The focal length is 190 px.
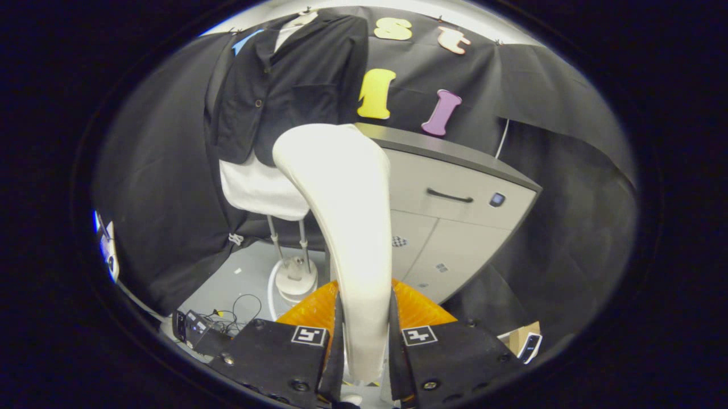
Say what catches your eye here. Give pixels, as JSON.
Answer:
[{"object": "steamer", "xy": [347, 227]}, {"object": "jacket", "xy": [290, 79]}]

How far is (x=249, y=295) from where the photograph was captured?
92.0cm

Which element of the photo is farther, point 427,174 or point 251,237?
point 251,237

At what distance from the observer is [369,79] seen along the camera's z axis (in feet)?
2.07

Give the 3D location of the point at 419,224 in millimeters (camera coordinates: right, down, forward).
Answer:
(114, 31, 406)

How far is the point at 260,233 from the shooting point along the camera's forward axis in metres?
1.41

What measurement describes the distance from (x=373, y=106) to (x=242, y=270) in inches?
58.71

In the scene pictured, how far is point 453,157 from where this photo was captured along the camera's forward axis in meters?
0.31

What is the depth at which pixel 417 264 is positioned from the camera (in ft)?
1.59

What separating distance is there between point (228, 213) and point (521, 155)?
1947 mm

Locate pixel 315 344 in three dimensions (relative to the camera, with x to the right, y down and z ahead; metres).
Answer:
(-0.022, 0.062, 0.055)

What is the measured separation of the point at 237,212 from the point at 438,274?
1454 mm

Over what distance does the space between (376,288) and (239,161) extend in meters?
0.49

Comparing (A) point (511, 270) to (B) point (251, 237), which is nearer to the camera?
(A) point (511, 270)

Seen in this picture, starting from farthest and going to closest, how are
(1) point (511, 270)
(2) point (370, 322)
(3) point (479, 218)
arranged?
(1) point (511, 270), (3) point (479, 218), (2) point (370, 322)

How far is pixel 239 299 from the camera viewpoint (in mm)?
859

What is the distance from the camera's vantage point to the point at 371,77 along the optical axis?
2.049 ft

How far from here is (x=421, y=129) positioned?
32.55 inches
